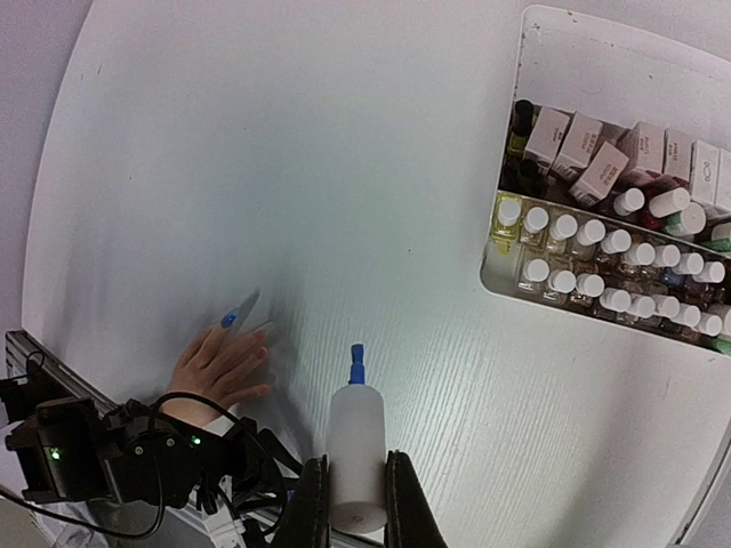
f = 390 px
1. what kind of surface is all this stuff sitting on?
it's on a smooth, white tabletop.
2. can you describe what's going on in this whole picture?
a black gripper holds a white cap with a blue-coated brush tip over a pale surface. a hand with long nails, one with blue on it, rests at the lower left next to another black robotic-looking part. at the upper right there's a tray full of small white-capped bottles and little boxes.
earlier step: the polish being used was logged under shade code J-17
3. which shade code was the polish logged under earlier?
it was logged under shade code J-17.
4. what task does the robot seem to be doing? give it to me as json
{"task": "painting nails with blue polish"}
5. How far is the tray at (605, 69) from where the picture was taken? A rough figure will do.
about 28 cm
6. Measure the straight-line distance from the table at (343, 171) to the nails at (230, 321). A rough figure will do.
about 18 cm
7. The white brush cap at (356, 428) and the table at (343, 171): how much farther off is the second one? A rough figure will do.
about 27 cm
